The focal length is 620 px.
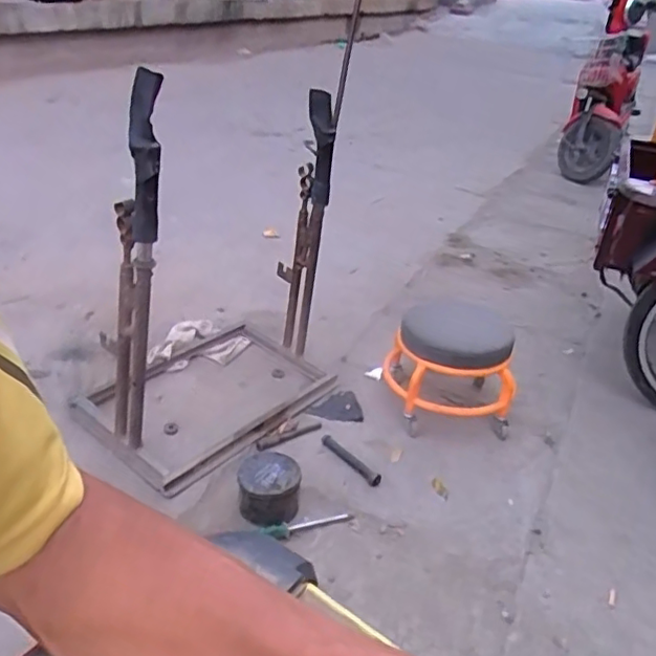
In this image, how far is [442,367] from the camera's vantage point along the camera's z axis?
136.1cm

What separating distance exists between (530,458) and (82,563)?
1.217 meters

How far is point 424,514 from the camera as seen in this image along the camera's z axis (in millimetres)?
1256

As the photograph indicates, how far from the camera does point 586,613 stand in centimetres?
107.1

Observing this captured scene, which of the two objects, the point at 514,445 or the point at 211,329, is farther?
the point at 211,329

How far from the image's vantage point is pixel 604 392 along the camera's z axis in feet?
5.233

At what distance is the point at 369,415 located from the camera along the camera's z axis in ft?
4.871

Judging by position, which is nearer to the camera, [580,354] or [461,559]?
[461,559]

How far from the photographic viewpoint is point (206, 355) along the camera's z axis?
158.3 centimetres

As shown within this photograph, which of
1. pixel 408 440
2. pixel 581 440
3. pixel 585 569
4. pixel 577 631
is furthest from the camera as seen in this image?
pixel 581 440

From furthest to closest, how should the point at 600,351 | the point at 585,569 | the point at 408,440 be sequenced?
1. the point at 600,351
2. the point at 408,440
3. the point at 585,569

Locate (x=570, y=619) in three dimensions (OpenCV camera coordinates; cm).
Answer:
(41.4, 49.8, 105.2)

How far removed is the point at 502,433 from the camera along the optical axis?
1.447 meters

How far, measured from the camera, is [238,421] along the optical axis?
1398 millimetres

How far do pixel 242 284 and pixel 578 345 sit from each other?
1.029 meters

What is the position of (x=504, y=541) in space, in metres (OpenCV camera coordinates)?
(0.345, 0.416, 1.203)

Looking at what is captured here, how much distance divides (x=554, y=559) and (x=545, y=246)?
5.195ft

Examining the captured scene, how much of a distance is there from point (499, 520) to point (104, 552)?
41.50 inches

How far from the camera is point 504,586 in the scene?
1.120 metres

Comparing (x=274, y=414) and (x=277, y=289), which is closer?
(x=274, y=414)

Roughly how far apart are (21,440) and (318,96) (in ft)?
3.442

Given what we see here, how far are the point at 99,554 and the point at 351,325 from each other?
1.470m

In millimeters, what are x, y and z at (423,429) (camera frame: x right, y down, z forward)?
(225, 237, 1445)
